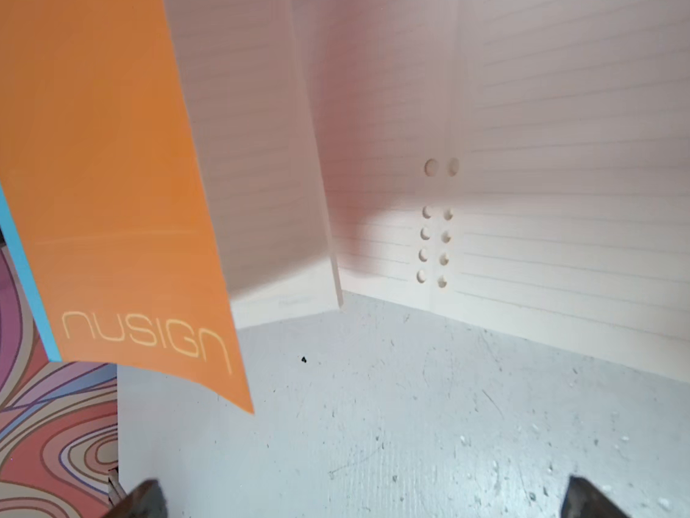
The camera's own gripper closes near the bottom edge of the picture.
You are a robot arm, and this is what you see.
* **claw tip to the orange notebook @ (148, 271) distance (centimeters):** 11.3
